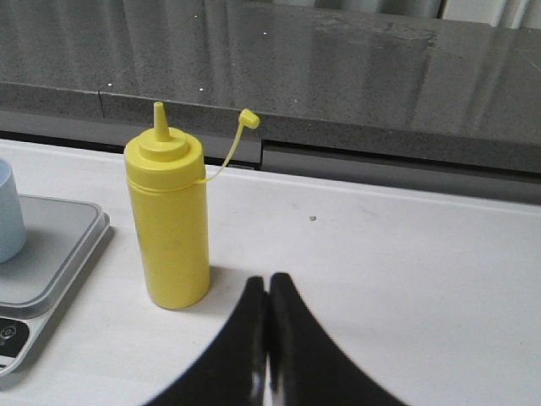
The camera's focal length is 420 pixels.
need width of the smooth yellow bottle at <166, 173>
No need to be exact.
Around 6 centimetres
